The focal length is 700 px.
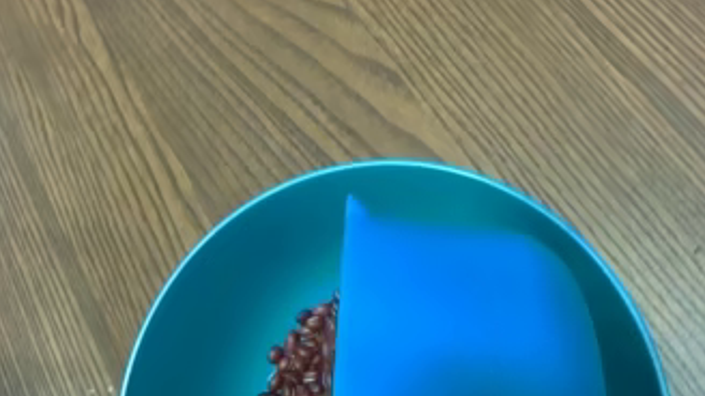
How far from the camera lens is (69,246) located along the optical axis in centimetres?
36.8

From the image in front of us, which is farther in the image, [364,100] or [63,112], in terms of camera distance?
[63,112]

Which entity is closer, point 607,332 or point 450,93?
point 607,332

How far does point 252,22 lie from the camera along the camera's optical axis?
1.266ft

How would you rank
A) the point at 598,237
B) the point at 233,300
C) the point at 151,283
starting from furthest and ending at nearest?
the point at 151,283 > the point at 598,237 > the point at 233,300

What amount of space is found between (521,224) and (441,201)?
2.7 cm

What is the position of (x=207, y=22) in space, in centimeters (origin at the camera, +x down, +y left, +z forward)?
(-9.7, 8.1, 39.3)

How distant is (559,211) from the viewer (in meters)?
0.311

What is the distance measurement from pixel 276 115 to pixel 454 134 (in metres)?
0.093

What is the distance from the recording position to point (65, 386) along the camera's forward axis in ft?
1.123

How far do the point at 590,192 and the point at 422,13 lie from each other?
12.6cm

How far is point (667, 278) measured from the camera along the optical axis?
29.0 cm

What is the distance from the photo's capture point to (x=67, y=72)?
1.334 ft

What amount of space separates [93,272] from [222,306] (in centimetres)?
13.5

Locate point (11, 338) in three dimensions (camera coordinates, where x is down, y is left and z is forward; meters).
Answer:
(0.074, 0.178, 0.358)

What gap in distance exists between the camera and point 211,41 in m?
0.388

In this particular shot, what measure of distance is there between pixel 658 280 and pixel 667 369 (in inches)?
1.44

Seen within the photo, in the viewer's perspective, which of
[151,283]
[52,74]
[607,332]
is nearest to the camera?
[607,332]

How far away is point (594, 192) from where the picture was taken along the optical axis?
0.310 meters

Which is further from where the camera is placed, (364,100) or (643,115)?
(364,100)

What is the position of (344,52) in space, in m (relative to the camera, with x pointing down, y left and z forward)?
(-0.074, 0.004, 0.365)

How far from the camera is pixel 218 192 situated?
356 mm

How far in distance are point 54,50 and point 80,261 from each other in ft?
0.442
